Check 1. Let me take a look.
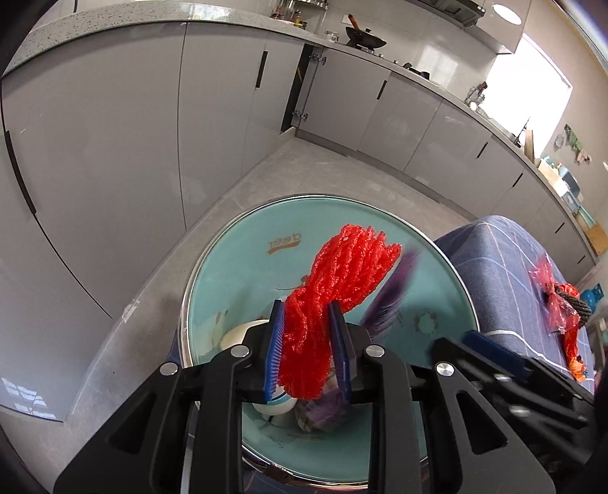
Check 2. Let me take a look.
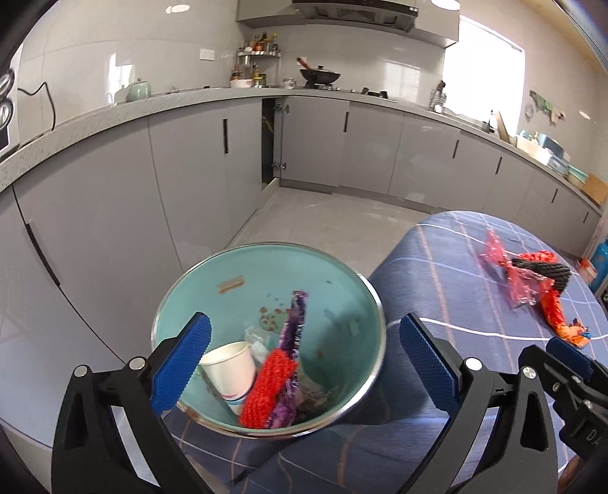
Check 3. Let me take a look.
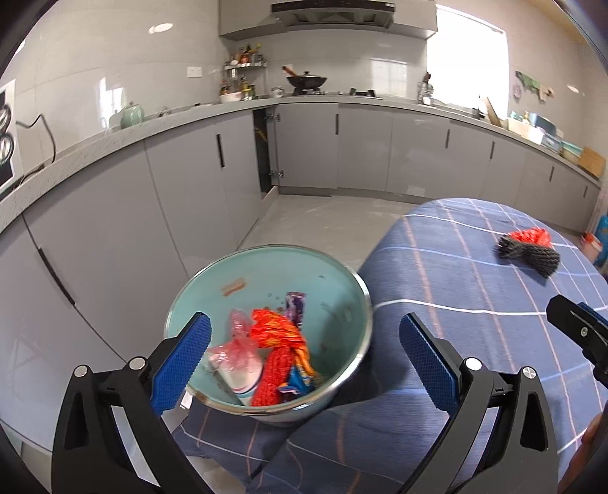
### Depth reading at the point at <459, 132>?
Measured from the camera, the point at <459, 132> is 126.5 cm away.

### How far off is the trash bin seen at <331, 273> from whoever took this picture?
The trash bin seen at <331, 273> appears at a camera distance of 29.5 cm.

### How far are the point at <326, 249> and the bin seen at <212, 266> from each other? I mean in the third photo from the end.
The segment joining the point at <326, 249> and the bin seen at <212, 266> has a length of 7.2 cm.

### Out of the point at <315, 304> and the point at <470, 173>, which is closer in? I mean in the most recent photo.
In the comparison between the point at <315, 304> and the point at <470, 173>, the closer to the camera is the point at <315, 304>.

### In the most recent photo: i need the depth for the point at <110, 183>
The point at <110, 183> appears at a camera distance of 39.9 cm.

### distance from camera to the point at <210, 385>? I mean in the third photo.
The z-distance from the camera to the point at <210, 385> is 24.4 cm.

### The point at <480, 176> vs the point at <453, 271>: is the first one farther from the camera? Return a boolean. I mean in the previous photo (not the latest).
True

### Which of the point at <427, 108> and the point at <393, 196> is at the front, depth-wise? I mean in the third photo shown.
Of the point at <427, 108> and the point at <393, 196>, nearest the camera position is the point at <427, 108>.

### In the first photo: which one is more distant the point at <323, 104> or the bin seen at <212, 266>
Of the point at <323, 104> and the bin seen at <212, 266>, the one farther from the camera is the point at <323, 104>.

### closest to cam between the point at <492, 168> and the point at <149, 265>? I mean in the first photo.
Comparing the point at <492, 168> with the point at <149, 265>, the nearer to the camera is the point at <149, 265>.

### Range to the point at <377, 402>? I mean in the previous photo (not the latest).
The point at <377, 402> appears at a camera distance of 15.9 cm.

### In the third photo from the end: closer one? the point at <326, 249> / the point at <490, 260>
Weighing the point at <326, 249> against the point at <490, 260> for camera distance, the nearer is the point at <326, 249>.

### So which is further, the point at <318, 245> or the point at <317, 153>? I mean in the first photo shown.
For the point at <318, 245> versus the point at <317, 153>, the deeper object is the point at <317, 153>.

